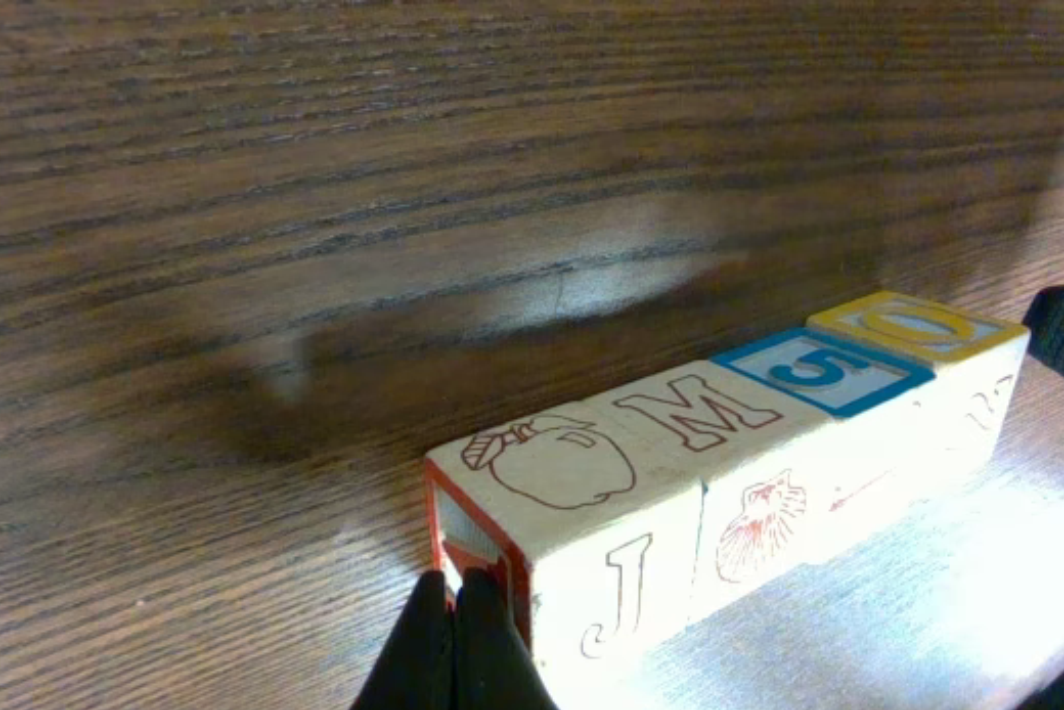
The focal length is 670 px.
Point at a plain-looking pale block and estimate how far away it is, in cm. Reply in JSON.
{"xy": [565, 510], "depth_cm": 9.0}
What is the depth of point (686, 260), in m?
0.121
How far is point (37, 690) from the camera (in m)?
0.089
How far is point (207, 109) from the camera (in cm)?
7.5
